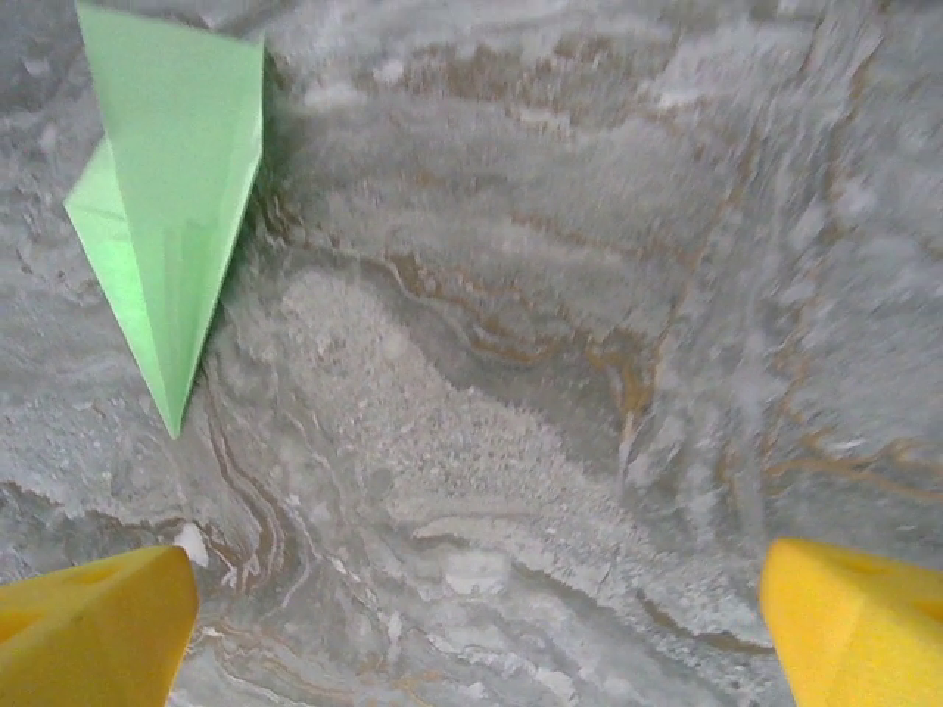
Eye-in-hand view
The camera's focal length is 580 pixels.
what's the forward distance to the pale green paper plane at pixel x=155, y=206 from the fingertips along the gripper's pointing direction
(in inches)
About 8.3 in.
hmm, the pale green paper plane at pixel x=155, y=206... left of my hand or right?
Looks like left.
